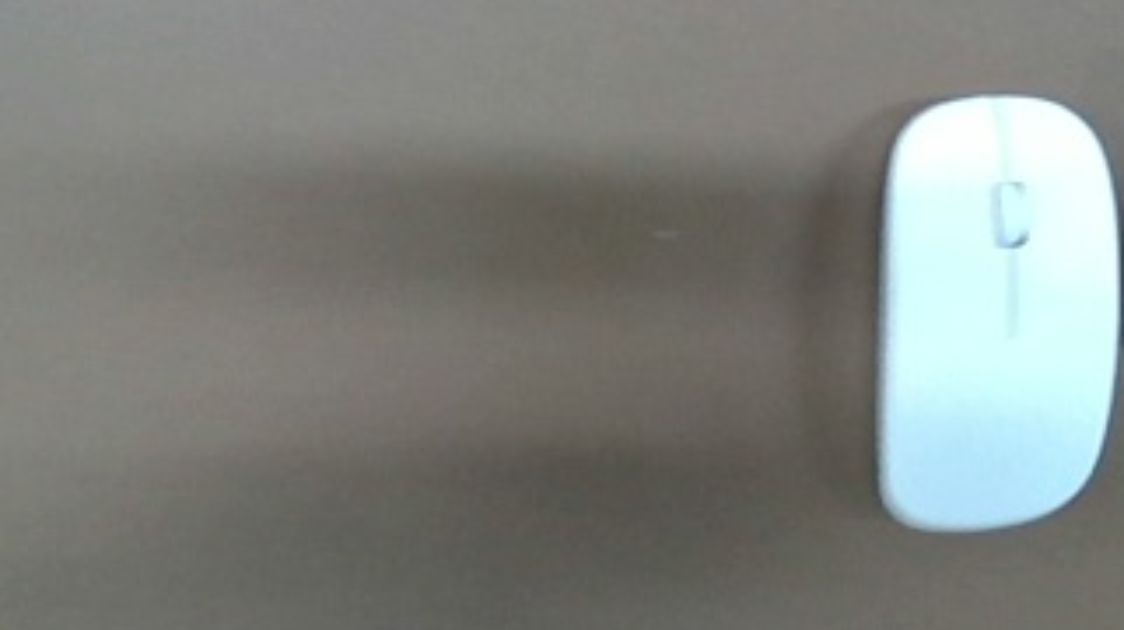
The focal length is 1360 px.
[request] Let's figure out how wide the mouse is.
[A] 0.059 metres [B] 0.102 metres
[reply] A
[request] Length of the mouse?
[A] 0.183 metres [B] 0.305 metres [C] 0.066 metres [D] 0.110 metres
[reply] D
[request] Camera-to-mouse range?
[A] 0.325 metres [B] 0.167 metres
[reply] A
